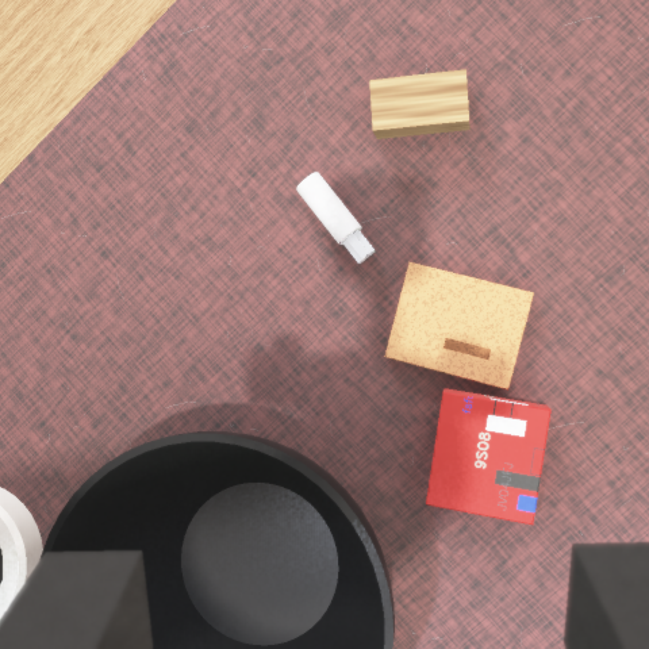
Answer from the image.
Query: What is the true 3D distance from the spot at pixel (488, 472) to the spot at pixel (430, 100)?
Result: 202 mm
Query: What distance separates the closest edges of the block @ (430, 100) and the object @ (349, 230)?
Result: 38 mm
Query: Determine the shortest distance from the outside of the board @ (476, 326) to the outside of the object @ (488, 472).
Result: 6 mm
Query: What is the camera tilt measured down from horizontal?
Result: 78°
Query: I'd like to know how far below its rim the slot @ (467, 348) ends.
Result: 6 mm
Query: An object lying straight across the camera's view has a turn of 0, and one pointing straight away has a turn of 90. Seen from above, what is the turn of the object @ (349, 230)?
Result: 52°
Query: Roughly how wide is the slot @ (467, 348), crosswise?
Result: 6 mm
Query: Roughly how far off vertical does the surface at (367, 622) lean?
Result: 27°
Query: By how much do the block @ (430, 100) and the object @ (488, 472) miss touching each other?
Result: 144 mm
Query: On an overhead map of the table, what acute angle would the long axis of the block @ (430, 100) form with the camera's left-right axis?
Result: 4°
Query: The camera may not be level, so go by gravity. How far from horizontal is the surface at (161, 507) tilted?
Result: 56°
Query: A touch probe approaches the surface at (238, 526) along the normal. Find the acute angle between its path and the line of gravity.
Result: 0°
